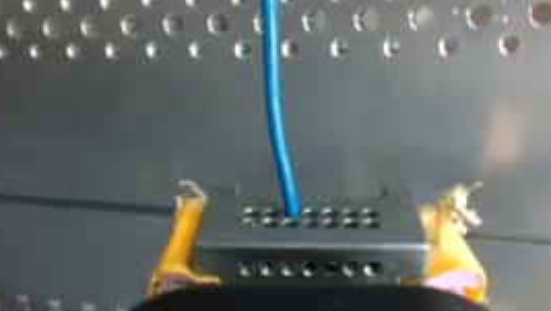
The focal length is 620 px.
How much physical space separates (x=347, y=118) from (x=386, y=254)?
0.13 m

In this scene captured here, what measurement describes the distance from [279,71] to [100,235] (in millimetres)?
120

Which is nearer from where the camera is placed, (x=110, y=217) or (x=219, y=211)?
(x=219, y=211)

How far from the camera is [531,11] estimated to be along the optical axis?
8.15 inches

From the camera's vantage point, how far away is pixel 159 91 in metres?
0.27

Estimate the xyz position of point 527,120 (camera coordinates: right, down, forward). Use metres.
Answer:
(0.088, -0.012, 0.214)

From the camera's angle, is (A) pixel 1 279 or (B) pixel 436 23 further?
(A) pixel 1 279

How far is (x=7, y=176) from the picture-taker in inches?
12.04

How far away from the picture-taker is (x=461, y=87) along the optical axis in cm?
22.0

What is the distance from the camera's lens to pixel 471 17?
214 mm

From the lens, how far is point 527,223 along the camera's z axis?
221 mm

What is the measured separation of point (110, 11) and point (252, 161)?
0.09 m

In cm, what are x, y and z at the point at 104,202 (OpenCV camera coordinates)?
(-7.9, 2.2, 28.9)

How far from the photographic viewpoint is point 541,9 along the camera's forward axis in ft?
0.68

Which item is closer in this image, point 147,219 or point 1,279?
point 147,219

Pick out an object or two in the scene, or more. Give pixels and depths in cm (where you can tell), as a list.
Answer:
- grey connector [306,231]: 11.6 cm
- blue cable [275,77]

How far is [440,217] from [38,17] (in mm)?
217

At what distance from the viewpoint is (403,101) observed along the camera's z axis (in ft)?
0.75
